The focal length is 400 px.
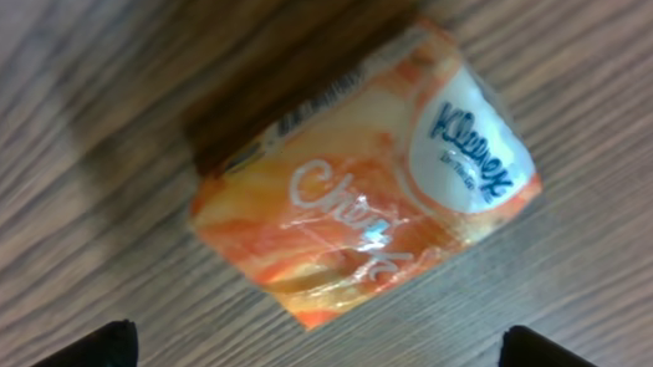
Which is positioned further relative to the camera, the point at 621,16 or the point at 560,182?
the point at 560,182

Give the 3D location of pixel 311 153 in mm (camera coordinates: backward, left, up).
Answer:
(-93, 3, 7)

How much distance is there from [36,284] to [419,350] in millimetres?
145

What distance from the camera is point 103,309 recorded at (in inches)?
5.35

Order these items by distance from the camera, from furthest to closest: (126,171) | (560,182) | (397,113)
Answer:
(560,182) → (126,171) → (397,113)

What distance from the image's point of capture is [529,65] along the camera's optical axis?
0.364ft

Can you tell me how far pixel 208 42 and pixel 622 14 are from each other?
4.20 inches

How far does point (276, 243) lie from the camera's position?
0.099 m

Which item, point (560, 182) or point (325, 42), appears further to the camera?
point (560, 182)

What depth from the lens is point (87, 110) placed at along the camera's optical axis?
0.102 metres

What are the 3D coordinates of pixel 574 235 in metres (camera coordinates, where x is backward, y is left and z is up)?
(-0.146, -0.090, -0.019)

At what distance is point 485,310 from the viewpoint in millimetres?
162

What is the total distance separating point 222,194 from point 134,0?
4.8 cm

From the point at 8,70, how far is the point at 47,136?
17 millimetres

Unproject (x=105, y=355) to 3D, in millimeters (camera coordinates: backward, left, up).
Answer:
(-80, 45, -35)

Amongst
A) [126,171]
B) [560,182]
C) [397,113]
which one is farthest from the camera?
[560,182]

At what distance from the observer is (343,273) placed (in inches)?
4.19

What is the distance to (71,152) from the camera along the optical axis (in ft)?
0.350

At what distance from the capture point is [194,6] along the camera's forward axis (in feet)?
0.306

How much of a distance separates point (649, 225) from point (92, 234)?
19.2 cm

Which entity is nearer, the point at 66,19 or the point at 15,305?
the point at 66,19

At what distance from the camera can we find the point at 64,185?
11.1cm

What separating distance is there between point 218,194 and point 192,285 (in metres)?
0.055
